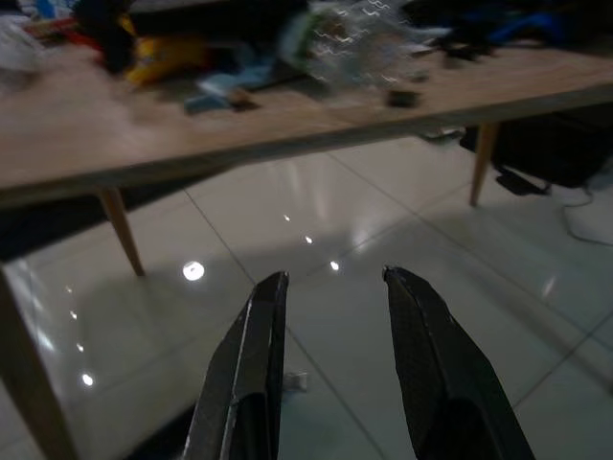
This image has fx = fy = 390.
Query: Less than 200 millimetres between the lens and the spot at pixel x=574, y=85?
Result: No
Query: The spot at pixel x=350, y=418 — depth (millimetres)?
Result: About 839 millimetres
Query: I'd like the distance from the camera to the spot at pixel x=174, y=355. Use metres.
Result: About 0.976 metres
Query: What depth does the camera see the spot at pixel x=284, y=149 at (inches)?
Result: About 12.7 inches
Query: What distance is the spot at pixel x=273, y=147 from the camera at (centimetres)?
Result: About 31.8 centimetres
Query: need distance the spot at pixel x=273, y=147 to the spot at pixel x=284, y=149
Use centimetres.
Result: About 1.0 centimetres
